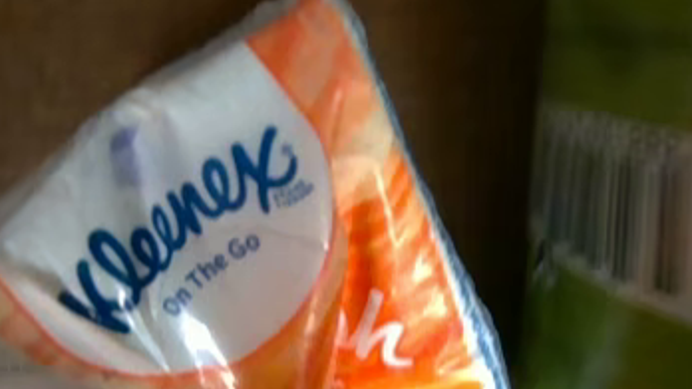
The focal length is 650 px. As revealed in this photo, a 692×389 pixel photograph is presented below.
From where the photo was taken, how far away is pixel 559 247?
0.315 feet

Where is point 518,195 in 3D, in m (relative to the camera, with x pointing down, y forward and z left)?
(0.000, 0.108, -0.028)

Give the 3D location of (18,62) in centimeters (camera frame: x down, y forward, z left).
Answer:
(-2.1, 9.8, 5.2)

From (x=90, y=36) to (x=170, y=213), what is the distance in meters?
0.039

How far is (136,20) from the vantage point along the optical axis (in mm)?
97

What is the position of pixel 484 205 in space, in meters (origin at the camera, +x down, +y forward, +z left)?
(0.002, 0.108, -0.022)

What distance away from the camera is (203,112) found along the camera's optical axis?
7.7cm

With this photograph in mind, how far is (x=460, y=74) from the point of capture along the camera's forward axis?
10.2cm

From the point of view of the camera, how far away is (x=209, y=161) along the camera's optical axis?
77mm

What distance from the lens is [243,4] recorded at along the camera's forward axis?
3.84 inches

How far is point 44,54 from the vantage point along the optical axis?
0.321ft

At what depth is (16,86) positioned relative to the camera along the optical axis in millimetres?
99

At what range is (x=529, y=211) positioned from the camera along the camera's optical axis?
106mm
